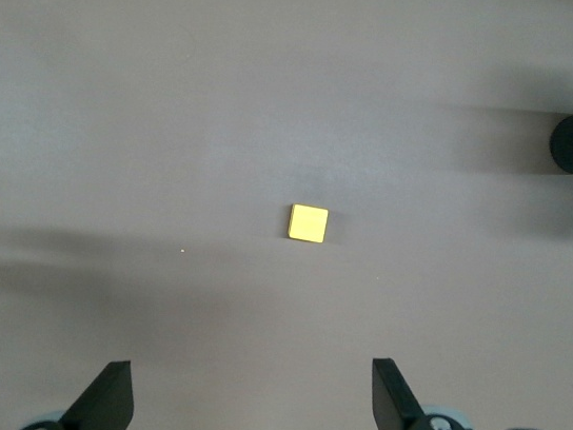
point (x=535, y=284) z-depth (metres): 0.660
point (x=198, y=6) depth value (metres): 0.616
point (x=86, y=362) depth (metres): 0.640
